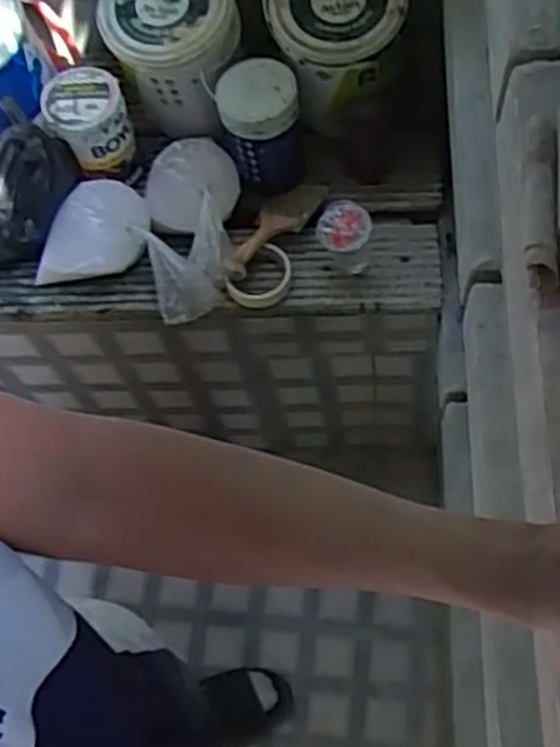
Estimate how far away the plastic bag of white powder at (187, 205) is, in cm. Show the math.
Opposite edges: (202, 138), (170, 324)
Physical span ~ 26.0 cm
Span in the image = sqrt((202 - 170)**2 + (324 - 138)**2) = 189 px
Focal length ~ 840 px
Distance from the camera = focal length * physical span / span in the image = 840 * 26.0 / 189 = 115.6 cm
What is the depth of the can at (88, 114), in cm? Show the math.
Opposite edges: (88, 66), (88, 173)
Physical span ~ 15.0 cm
Span in the image = 173 - 66 = 107 px
Distance from the camera = focal length * physical span / span in the image = 840 * 15.0 / 107 = 117.8 cm
